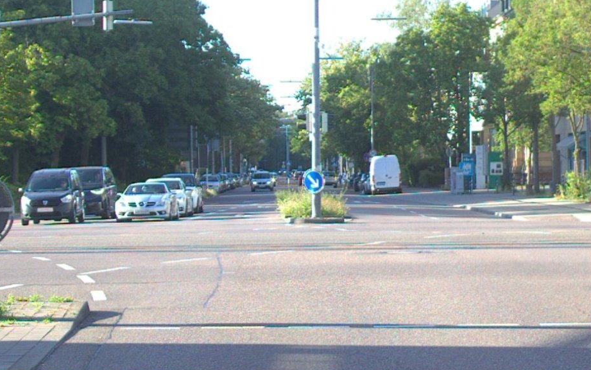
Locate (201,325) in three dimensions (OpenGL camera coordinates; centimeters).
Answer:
(-78, -116, -1821)

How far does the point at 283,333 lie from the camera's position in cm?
1788

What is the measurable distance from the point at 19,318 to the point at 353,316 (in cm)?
289

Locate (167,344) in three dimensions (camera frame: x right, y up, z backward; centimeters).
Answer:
(-98, -121, -1678)

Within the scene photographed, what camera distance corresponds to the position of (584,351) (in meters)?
16.1

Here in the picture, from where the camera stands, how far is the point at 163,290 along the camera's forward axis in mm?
23095

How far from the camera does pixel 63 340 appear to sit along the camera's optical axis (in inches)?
681

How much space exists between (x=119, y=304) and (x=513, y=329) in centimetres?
475

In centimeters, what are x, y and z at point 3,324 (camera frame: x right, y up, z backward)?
(-244, -116, -1848)

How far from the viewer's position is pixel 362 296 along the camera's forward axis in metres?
21.7

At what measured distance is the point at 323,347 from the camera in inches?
653

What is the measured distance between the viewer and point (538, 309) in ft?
64.5

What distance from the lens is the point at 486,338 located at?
17285mm

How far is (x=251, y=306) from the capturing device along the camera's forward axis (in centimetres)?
2085
